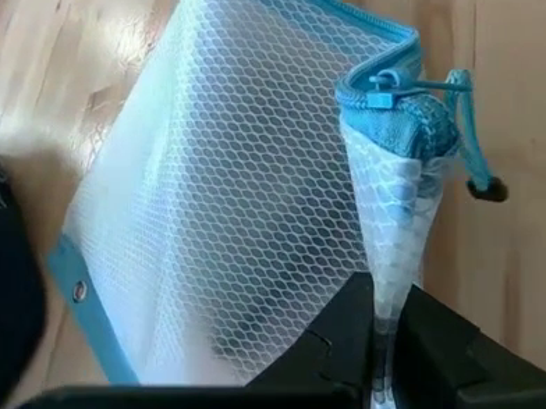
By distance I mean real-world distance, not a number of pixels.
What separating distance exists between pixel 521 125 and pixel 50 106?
0.413 meters

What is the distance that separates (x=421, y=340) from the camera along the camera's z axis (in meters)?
0.068

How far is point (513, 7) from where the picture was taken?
0.645ft

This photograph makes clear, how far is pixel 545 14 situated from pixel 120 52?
0.334 meters

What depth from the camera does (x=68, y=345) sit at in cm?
31.0

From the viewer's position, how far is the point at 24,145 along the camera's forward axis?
453mm

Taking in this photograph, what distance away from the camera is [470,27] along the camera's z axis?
20.7 cm

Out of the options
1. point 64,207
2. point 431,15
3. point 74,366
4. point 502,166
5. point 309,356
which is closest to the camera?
point 309,356

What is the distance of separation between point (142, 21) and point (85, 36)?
0.088m

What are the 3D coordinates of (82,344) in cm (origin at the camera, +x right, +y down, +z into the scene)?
(-11.9, 8.9, 30.1)

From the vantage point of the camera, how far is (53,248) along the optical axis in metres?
0.351

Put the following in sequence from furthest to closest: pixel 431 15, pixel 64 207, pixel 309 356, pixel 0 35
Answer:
pixel 0 35 → pixel 64 207 → pixel 431 15 → pixel 309 356

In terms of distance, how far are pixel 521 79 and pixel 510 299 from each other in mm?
95

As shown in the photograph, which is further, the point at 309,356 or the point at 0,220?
the point at 0,220

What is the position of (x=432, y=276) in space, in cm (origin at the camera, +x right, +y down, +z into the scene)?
(6.6, 3.0, 17.9)

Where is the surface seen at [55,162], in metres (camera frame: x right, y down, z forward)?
(-0.181, -0.035, 0.406)

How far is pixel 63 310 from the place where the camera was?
12.81 inches

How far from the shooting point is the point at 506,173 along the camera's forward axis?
0.572 feet

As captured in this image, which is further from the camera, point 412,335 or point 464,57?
point 464,57

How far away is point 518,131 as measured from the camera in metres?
0.177

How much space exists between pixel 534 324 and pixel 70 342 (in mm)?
279

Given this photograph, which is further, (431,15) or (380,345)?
(431,15)
